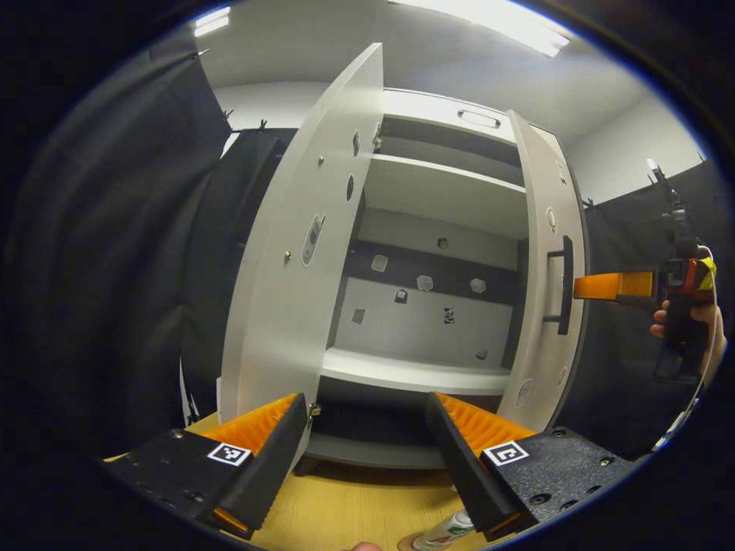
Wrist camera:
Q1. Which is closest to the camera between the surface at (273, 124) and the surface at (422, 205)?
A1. The surface at (422, 205)

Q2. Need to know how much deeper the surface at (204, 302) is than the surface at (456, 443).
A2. About 61.8 centimeters

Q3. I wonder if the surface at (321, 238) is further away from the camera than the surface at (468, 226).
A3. No

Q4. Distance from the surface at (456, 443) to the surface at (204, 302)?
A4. About 85.8 centimeters

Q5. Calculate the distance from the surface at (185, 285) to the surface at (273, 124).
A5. About 96.7 centimeters

